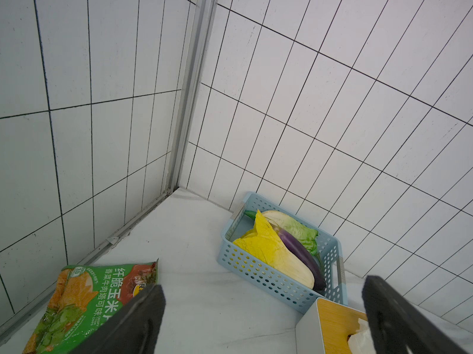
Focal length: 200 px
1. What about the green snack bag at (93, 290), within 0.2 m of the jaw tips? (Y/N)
N.
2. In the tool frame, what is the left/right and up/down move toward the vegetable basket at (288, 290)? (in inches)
Right: 3 in, then down: 12 in.
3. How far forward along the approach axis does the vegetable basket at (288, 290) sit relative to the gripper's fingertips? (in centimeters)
~21 cm.
